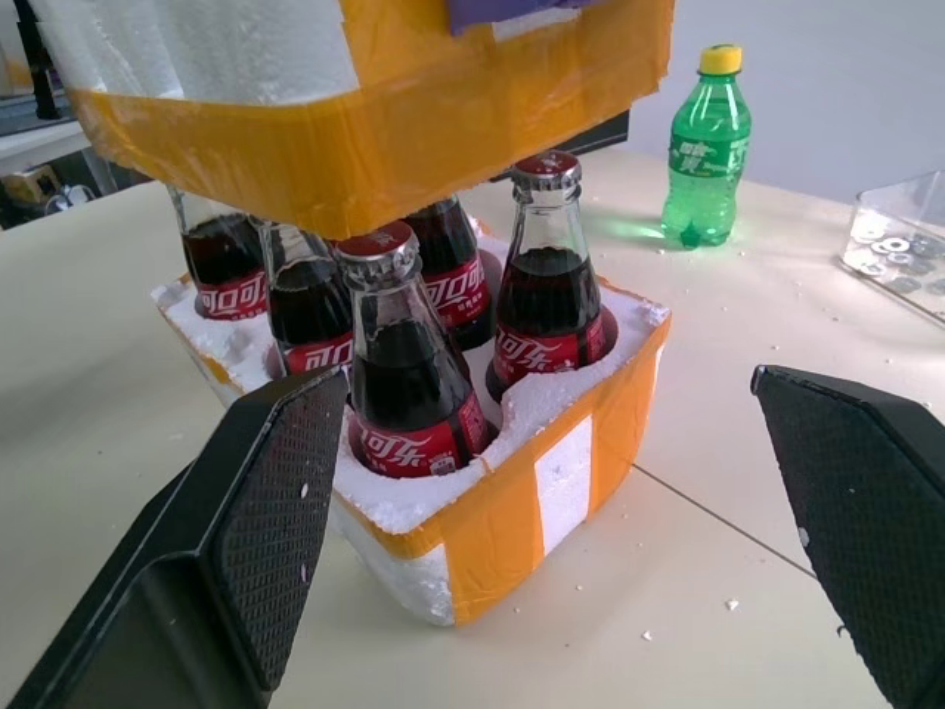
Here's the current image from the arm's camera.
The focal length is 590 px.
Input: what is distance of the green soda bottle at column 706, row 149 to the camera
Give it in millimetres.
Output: 471 millimetres
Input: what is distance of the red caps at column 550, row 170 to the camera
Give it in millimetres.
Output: 219 millimetres
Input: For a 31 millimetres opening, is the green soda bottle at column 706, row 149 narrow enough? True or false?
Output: false
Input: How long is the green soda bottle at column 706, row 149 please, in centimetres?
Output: 16.1 centimetres
